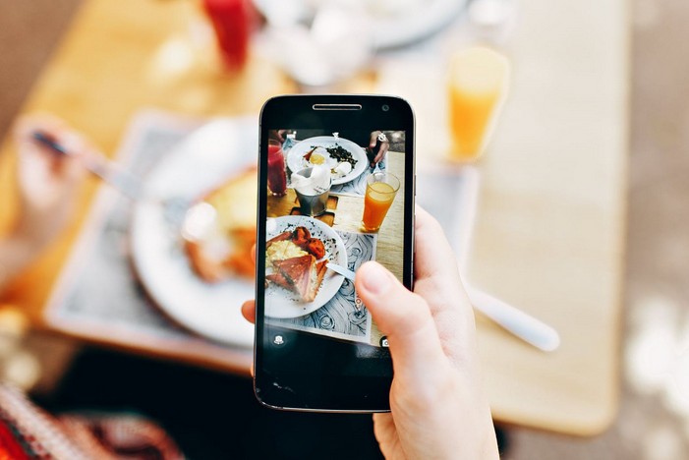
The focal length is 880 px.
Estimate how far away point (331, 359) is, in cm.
40.3
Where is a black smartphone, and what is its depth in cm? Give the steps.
Location: (327, 245)
Endpoints: (313, 410), (342, 97)
Size in the image = sqrt((342 - 313)^2 + (410 - 97)^2) = 314 px
Physical size ≈ 14.5 cm
Depth = focal length * physical size / size in the image = 880 * 14.5 / 314 = 40.6 cm
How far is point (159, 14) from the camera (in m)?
0.604
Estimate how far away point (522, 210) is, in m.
0.530
